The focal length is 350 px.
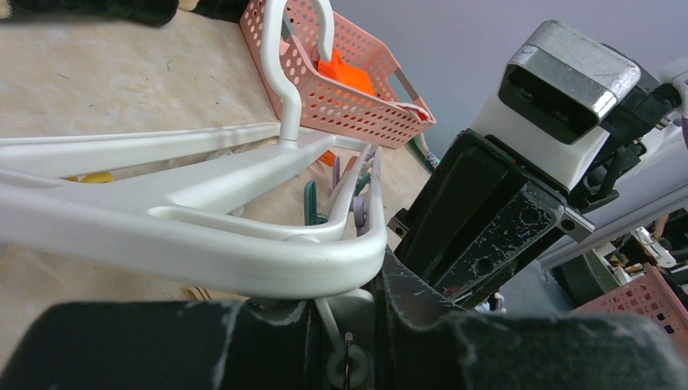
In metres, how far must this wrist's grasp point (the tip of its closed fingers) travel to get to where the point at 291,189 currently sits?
0.232

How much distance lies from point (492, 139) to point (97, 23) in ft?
1.196

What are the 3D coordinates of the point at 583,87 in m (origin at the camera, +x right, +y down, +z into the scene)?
(0.089, -0.041, 0.132)

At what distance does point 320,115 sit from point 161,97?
0.618ft

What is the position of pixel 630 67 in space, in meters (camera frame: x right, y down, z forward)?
(0.104, -0.047, 0.129)

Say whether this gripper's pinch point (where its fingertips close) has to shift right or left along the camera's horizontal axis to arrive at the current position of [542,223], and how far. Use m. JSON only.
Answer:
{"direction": "right", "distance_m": 0.087}

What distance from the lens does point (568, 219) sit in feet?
0.555

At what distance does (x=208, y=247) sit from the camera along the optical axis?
7.8 cm

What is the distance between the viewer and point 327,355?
0.328 feet

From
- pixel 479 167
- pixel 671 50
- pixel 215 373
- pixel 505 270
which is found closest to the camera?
pixel 215 373

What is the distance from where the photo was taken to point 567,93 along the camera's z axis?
134mm

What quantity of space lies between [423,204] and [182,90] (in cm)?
27.5

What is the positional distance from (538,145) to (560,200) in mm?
29

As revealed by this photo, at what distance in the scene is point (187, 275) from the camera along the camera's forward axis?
0.259 feet

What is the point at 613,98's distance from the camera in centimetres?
12.9

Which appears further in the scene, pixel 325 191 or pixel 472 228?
pixel 325 191

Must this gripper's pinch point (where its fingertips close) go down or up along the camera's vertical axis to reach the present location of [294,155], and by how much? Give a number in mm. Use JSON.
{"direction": "up", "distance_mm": 43}

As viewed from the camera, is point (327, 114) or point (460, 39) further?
point (460, 39)

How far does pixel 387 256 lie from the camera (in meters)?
0.113

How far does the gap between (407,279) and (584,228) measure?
0.121 meters

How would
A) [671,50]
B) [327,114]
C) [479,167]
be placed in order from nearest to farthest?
[479,167] < [327,114] < [671,50]

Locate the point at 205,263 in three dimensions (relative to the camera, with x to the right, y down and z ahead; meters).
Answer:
(-0.032, 0.015, 0.078)

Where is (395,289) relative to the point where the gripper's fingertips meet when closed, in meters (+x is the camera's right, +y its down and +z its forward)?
(0.011, 0.004, -0.062)

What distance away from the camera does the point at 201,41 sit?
0.421 meters

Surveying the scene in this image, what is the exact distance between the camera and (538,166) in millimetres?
175

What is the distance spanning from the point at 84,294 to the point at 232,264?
0.586ft

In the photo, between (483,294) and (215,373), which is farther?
(483,294)
